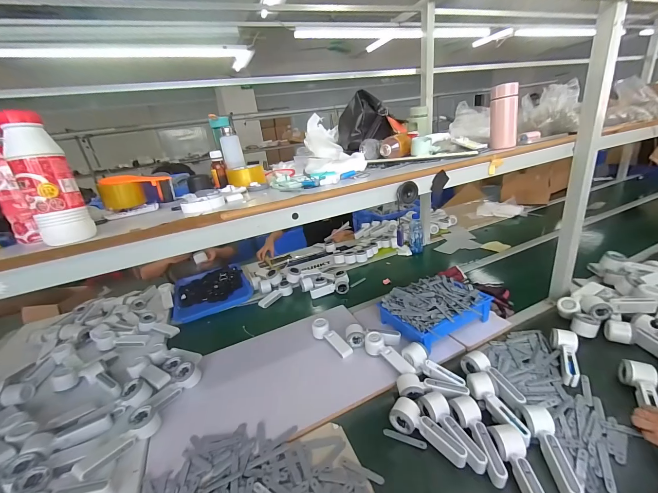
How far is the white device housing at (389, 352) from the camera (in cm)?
81.6
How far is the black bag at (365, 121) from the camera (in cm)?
98.5
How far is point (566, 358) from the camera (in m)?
0.742
